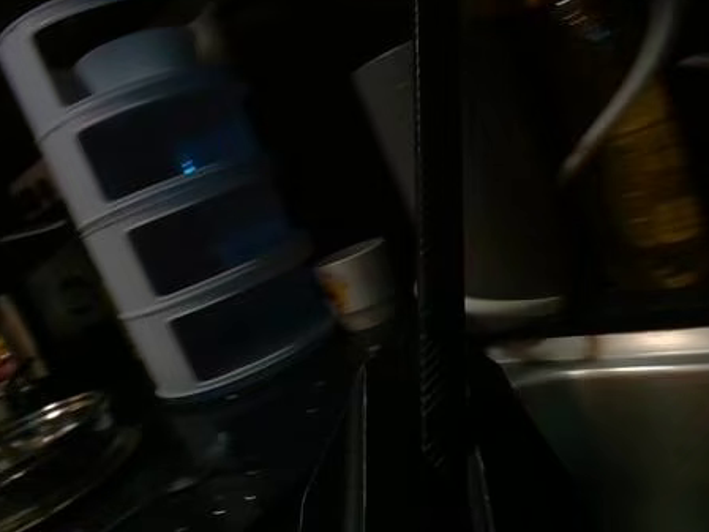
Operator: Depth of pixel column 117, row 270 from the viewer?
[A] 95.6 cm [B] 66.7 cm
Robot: [B] 66.7 cm
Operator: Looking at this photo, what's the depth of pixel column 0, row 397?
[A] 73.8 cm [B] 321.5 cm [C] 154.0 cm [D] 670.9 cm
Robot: [A] 73.8 cm
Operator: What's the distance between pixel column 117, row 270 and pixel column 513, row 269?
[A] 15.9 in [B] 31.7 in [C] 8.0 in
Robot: [A] 15.9 in
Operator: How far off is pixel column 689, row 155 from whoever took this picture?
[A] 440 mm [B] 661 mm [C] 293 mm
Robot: [A] 440 mm
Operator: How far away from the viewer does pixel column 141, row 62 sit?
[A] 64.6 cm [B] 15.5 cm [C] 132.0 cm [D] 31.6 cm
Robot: [A] 64.6 cm
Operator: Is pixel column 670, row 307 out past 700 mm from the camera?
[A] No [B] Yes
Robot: [A] No
